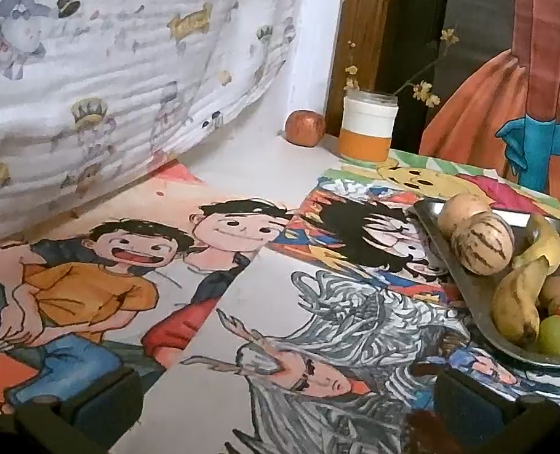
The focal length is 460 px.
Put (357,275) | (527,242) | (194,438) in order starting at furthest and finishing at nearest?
(527,242), (357,275), (194,438)

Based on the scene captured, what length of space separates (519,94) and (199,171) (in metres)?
0.723

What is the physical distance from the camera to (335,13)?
0.713 meters

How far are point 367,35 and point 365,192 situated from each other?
342 millimetres

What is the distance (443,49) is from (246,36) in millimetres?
563

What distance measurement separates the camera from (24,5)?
0.645 ft

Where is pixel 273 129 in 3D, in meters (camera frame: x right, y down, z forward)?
(-0.011, -0.160, 0.737)

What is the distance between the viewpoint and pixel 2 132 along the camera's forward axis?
0.677ft

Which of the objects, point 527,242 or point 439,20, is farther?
point 439,20

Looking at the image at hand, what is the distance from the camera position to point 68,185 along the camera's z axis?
273 millimetres

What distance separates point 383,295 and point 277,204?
0.174 metres

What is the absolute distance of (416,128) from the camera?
3.088ft

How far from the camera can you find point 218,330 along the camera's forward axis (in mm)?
222

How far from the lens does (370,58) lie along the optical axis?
0.719 meters

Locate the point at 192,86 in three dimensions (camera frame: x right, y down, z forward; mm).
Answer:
(-79, -128, 397)

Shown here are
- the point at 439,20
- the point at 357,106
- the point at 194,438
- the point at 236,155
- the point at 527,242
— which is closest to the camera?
the point at 194,438

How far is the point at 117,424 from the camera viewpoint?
111 mm

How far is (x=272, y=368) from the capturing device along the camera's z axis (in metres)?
0.203

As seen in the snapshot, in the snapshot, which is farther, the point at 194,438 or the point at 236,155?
the point at 236,155

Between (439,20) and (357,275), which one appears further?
(439,20)

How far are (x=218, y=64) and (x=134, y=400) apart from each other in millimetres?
409

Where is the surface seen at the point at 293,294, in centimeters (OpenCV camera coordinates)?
(0.8, 3.9, 26.3)

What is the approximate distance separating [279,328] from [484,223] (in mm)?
195
